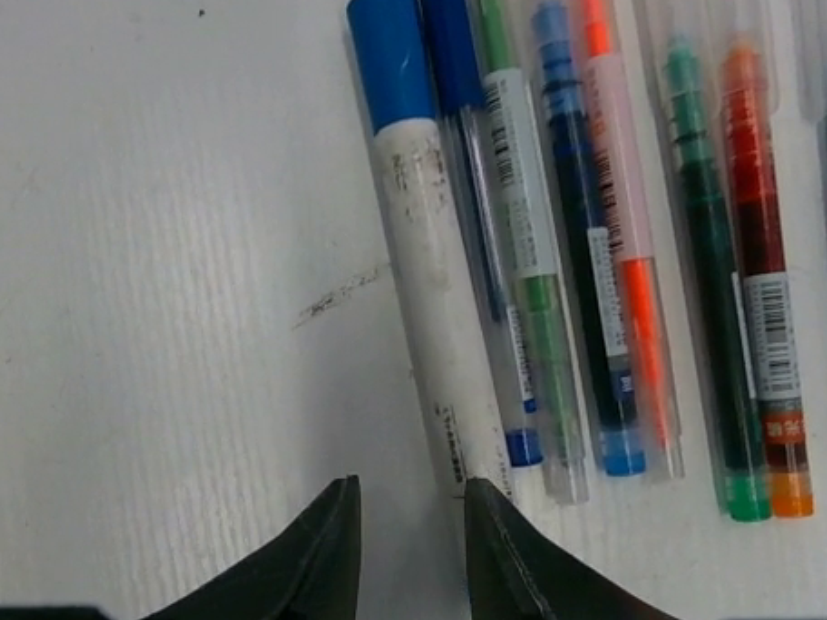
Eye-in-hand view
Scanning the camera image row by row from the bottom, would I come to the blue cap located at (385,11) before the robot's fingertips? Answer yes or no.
no
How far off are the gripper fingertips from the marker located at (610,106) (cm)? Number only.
9.6
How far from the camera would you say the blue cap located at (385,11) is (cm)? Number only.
15.7
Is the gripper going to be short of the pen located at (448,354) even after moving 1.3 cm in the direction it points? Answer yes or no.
yes
